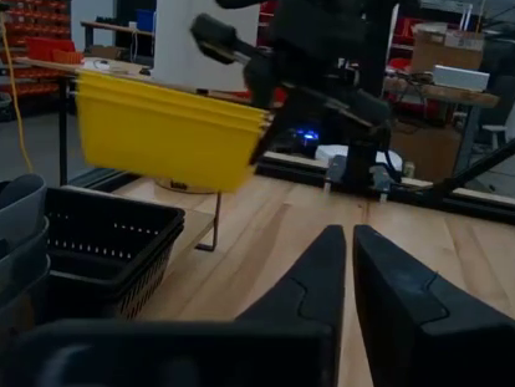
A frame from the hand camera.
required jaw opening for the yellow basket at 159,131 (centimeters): 7.3
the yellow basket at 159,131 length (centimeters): 13.8
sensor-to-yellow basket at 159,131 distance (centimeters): 32.2
